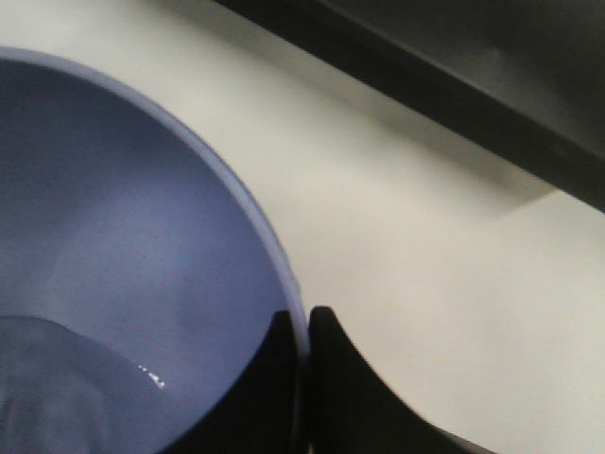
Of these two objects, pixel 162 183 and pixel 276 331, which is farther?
pixel 162 183

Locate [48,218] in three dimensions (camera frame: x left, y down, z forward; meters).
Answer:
(0.096, 0.000, 0.174)

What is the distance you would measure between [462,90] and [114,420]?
19.5cm

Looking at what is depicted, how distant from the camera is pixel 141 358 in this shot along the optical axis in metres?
0.167

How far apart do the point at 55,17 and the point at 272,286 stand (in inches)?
9.94

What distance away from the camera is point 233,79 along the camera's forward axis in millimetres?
302

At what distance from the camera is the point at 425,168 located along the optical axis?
0.321 metres

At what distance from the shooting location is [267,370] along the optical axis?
84mm

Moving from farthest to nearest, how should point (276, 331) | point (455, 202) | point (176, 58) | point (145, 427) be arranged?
point (455, 202) > point (176, 58) > point (145, 427) > point (276, 331)

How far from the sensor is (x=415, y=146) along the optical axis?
1.024ft

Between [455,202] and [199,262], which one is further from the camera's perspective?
[455,202]

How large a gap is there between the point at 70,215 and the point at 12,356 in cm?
5.6

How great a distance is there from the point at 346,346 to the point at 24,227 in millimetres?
141

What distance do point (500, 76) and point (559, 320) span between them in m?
0.257

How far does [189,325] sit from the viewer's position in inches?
6.37

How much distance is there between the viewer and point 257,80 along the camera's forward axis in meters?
0.300

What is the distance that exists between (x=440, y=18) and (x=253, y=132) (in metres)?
0.151

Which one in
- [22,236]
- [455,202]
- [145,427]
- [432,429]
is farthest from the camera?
[455,202]

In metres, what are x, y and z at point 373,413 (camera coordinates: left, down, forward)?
(-0.010, 0.030, 0.070)

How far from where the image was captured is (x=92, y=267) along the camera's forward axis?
17.4cm

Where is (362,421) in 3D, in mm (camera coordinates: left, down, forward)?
(-8, 30, 68)

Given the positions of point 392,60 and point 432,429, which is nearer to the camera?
point 432,429

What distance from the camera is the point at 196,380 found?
0.156 metres
